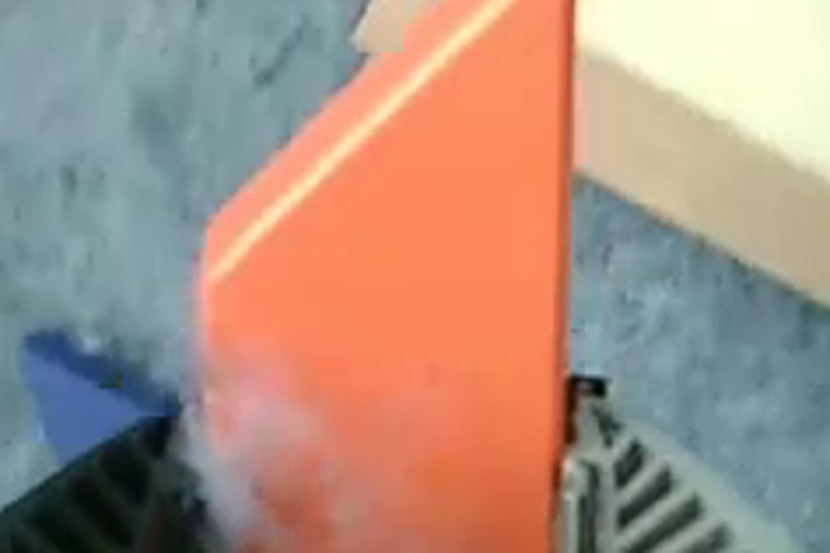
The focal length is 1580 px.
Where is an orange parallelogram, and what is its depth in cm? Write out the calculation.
Pixel: (383, 278)
Endpoints: (206, 356), (567, 364)
Size in pixels = √((567 − 206)² + (364 − 356)²) = 361 px
Actual size ≈ 2.6 cm
Distance from the camera = focal length × actual size / size in pixels = 1580 × 2.6 / 361 = 11.4 cm
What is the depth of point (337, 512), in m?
0.119
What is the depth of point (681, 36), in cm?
16.4
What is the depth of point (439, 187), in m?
0.108
